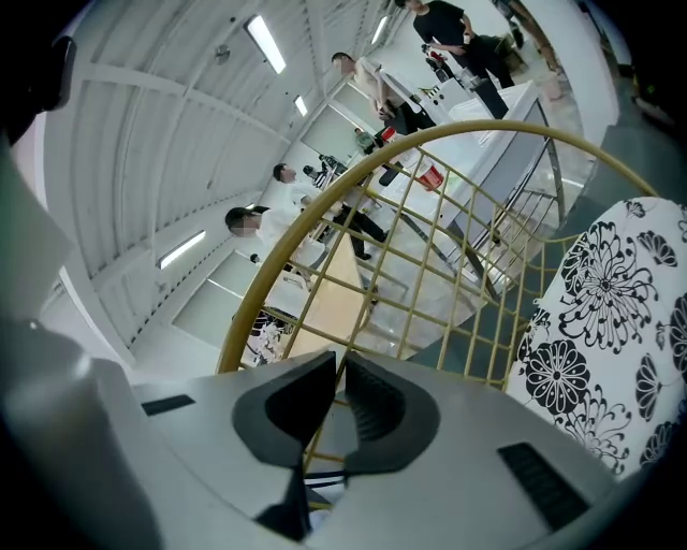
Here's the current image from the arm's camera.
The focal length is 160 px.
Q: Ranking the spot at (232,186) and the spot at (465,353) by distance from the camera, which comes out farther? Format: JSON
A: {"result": "spot at (232,186)"}
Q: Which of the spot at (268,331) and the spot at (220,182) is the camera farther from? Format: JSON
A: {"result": "spot at (220,182)"}
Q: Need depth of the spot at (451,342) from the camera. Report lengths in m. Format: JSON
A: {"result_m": 0.60}
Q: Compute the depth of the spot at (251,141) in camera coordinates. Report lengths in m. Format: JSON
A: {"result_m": 2.61}
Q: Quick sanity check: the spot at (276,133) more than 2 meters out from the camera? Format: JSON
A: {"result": true}
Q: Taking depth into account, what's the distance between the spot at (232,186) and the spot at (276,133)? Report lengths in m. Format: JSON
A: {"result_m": 1.66}
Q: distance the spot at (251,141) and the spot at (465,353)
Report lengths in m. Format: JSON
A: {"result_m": 4.47}
